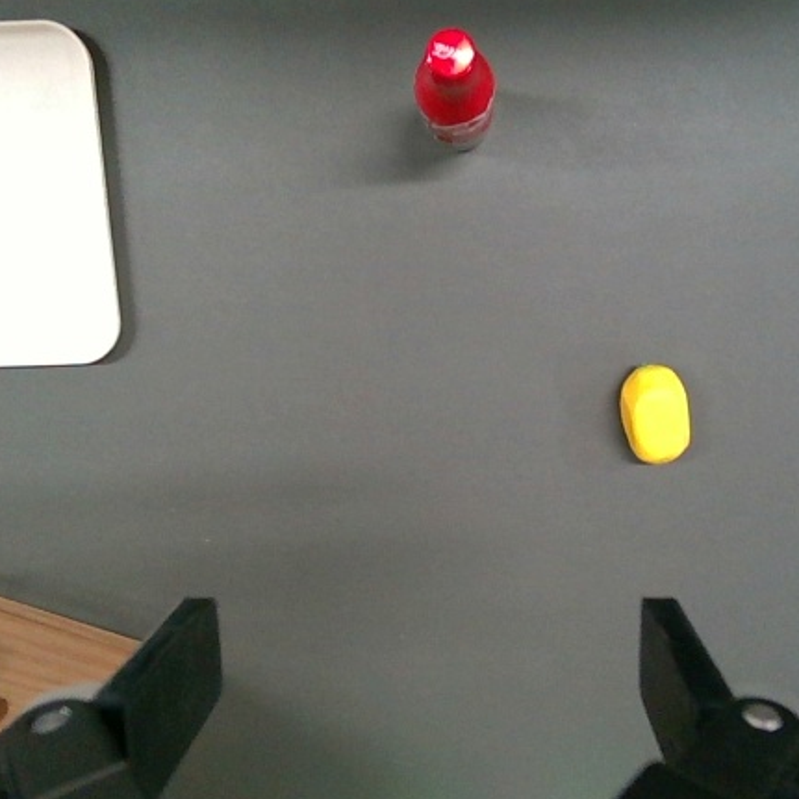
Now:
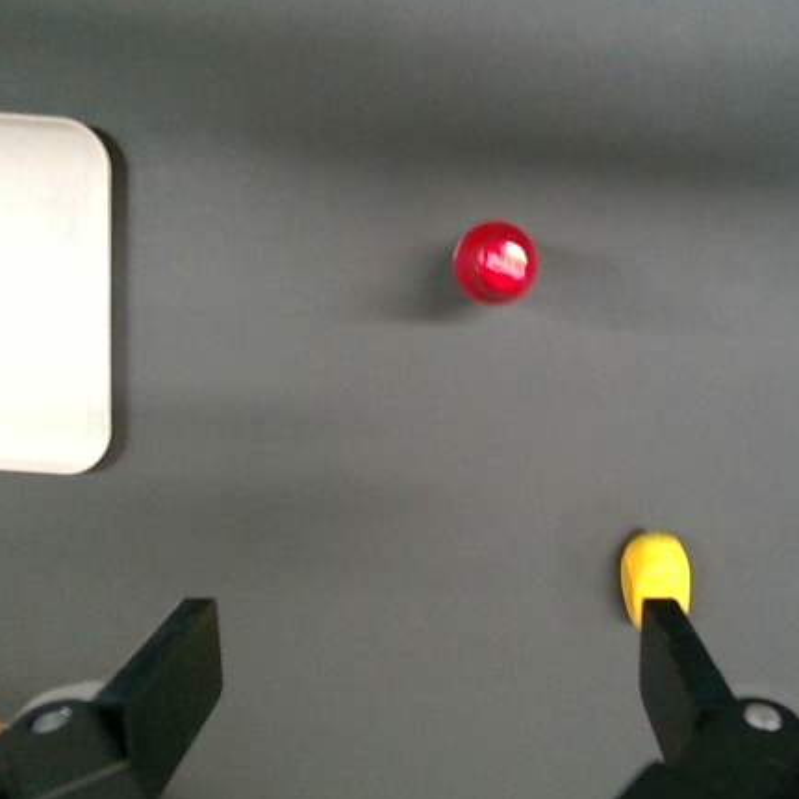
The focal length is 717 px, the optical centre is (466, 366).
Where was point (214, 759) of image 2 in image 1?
[249, 633]
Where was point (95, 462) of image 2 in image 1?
[108, 350]
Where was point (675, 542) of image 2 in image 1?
[670, 371]
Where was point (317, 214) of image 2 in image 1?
[291, 87]
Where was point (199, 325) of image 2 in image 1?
[191, 208]
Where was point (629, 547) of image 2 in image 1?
[626, 383]
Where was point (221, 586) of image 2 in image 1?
[238, 462]
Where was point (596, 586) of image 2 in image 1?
[598, 428]
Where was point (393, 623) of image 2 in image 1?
[406, 483]
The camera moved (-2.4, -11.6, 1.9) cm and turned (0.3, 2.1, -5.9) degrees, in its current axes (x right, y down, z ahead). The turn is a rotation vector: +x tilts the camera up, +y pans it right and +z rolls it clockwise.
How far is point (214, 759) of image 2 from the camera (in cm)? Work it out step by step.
Match in image 1: (249, 633)
Lens distortion: small
Without the rotation = (249, 633) rotated by (-0.3, -2.1, 5.9) degrees = (193, 615)
Disparity in y = 615 - 759 = -144 px
Pixels from centre = 615 - 366 = 249 px
Depth = (focal length * move down - pixels from centre * move ahead) / disparity = (717 * (-11.6) - 249 * 1.9) / (-144) = (-8317.2 - 473.1) / (-144) = -8790.3 / (-144) = 61.0 cm
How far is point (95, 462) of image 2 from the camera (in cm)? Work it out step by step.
Match in image 1: (108, 350)
Lens distortion: small
Without the rotation = (108, 350) rotated by (-0.3, -2.1, 5.9) degrees = (78, 315)
Disparity in y = 315 - 462 = -147 px
Pixels from centre = 315 - 366 = -51 px
Depth = (focal length * move down - pixels from centre * move ahead) / disparity = (717 * (-11.6) - (-51) * 1.9) / (-147) = (-8317.2 - (-96.9)) / (-147) = -8220.3 / (-147) = 55.9 cm
